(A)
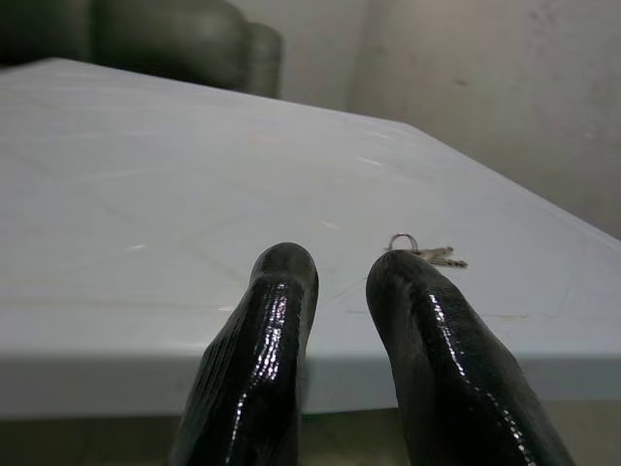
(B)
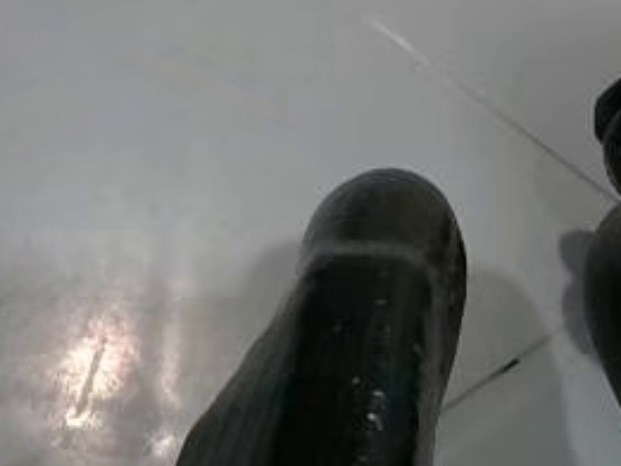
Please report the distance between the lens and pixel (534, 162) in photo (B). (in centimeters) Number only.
15.9
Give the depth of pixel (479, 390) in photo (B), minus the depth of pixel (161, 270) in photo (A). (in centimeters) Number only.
-11.3
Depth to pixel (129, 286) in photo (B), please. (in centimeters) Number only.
11.8
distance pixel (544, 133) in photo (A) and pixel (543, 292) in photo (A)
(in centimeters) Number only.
63.3
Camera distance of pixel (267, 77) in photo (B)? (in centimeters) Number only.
15.4
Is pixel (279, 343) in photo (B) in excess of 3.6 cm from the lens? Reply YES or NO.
YES
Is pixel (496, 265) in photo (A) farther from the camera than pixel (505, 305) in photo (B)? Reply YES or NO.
YES
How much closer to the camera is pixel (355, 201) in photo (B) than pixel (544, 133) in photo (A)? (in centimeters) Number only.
70.7
